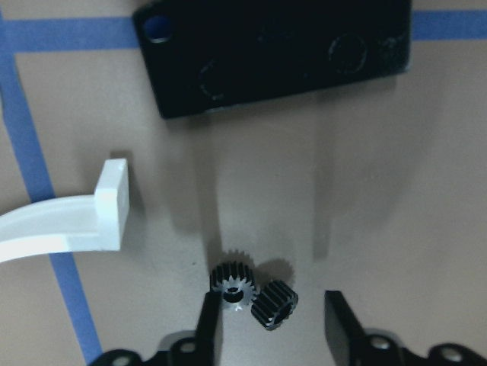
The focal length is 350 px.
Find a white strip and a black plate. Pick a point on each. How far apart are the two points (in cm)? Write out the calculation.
White strip: pixel (84, 221), depth ≈ 13.0 cm
Black plate: pixel (274, 53), depth ≈ 11.5 cm
Difference across the image ≈ 8.9 cm
Depth difference = 13.0 − 11.5 = 1.5 cm
Total distance = √(difference across the image² + depth difference²) = √(8.9² + 1.5²) = 9.0 cm
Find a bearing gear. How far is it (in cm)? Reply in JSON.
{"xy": [233, 280], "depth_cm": 16.1}
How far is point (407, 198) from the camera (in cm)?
16.2
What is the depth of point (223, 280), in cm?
16.1
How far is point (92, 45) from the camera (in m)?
0.12
